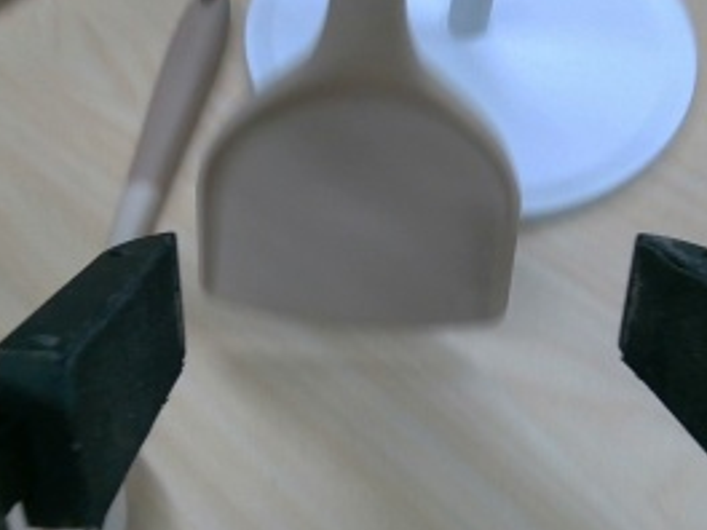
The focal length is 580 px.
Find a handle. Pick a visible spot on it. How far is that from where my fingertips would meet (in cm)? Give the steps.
Where the fingertips would meet: pixel (398, 263), depth ≈ 11.2 cm
Handle: pixel (186, 78), depth ≈ 25.7 cm
Ahead = object depth - fingertip depth = 25.7 - 11.2 = 14.5 cm
Right of the fingertips ≈ -8.2 cm
Down from the fingertips ≈ -7.3 cm
Distance = sqrt(ahead^2 + right^2 + down^2) = sqrt(14.5^2 + (-8.2)^2 + (-7.3)^2) = 18.2 cm
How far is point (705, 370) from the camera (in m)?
0.08
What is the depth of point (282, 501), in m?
0.19
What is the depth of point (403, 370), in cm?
21.2
